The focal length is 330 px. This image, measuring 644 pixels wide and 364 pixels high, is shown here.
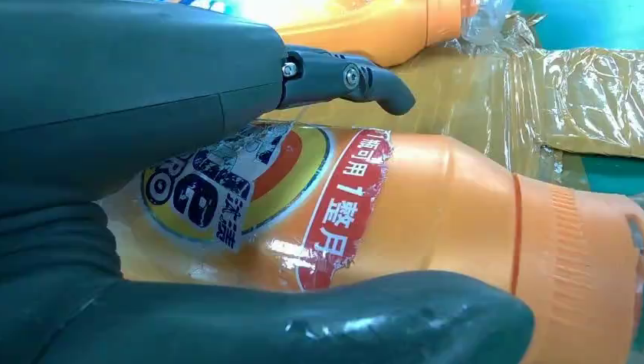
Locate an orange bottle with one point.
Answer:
(425, 221)

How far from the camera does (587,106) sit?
0.661 ft

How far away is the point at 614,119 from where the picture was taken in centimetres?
19.1

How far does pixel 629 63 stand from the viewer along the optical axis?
225 millimetres

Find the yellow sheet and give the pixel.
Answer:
(579, 106)

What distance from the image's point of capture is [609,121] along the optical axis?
19.0 centimetres

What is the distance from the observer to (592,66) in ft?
0.755

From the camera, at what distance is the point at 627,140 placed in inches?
6.98

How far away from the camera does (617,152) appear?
17.2 centimetres
